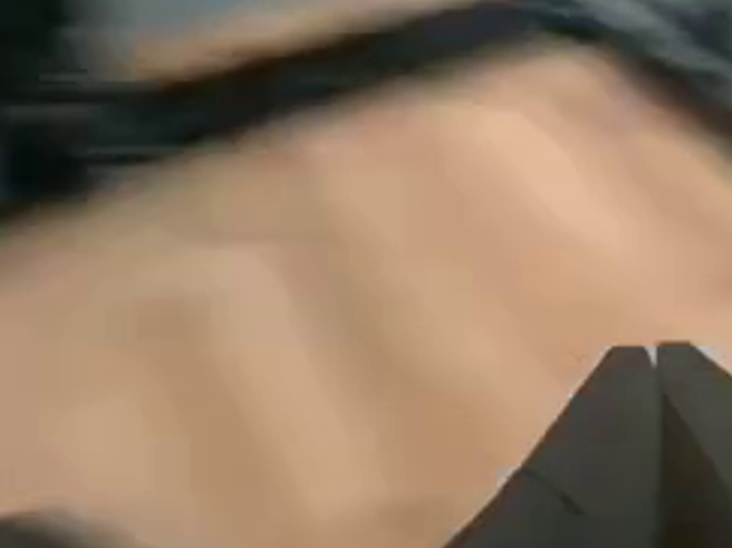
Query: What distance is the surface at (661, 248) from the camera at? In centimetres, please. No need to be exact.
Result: ~48 centimetres.
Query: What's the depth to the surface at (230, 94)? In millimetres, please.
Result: ~658 millimetres.
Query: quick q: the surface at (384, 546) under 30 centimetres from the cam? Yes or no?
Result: No.
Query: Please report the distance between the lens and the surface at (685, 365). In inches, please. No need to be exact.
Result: ~4 inches.
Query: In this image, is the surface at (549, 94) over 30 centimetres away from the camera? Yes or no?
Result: Yes.
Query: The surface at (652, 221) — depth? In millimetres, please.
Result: ~500 millimetres.
